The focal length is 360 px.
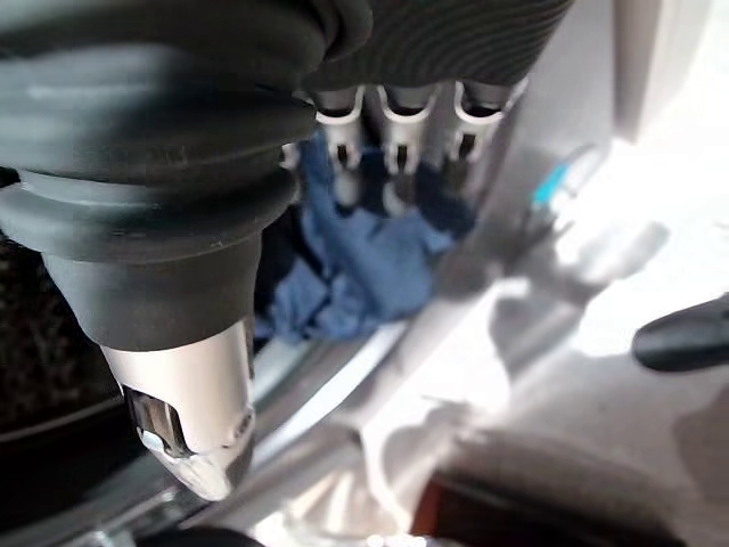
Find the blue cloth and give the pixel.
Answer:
(365, 262)

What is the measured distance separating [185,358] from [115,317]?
0.014 m

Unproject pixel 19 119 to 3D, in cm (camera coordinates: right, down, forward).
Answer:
(-4.0, -2.1, 4.4)

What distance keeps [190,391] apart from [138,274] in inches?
1.05

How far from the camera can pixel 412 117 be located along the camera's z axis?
5.02 inches

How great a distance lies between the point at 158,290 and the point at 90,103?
0.028 meters

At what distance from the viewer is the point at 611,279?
17.57 inches

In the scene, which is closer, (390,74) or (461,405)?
(390,74)

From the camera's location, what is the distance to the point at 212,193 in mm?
55

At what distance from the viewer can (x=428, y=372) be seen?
1.839 feet

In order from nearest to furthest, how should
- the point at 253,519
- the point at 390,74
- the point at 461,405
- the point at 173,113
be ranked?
the point at 173,113 < the point at 390,74 < the point at 253,519 < the point at 461,405

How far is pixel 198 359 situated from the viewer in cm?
6.9

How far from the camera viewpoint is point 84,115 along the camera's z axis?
0.143 ft

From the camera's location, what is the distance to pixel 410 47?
83mm

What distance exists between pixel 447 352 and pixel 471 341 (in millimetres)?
40

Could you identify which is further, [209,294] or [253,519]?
[253,519]

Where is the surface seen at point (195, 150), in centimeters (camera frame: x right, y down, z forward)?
(-2.0, -1.9, 4.8)

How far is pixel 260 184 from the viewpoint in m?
0.062
